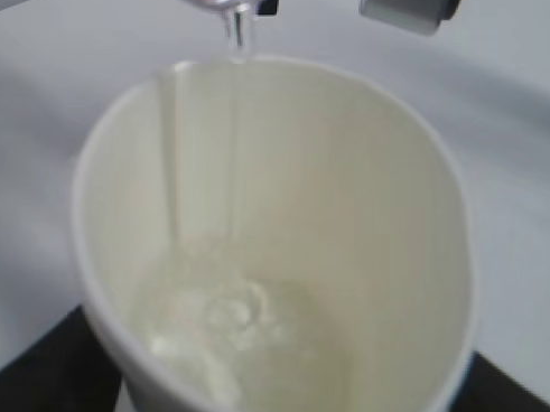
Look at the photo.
pixel 5,44 distance from viewpoint: 421 millimeters.
pixel 46,324 distance from viewpoint: 257 millimeters.
pixel 544,147 distance from viewpoint: 390 millimeters.
pixel 332,12 distance from viewpoint: 510 millimeters.
pixel 504,284 distance from viewpoint: 301 millimeters.
